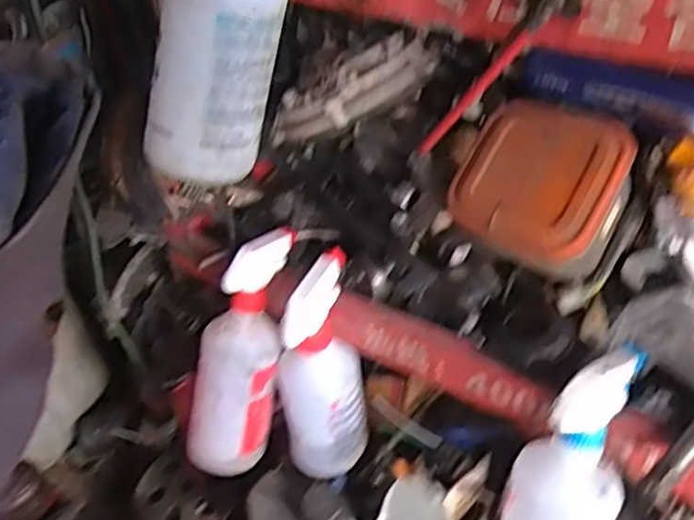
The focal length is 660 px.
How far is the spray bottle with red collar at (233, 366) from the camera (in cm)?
60.1
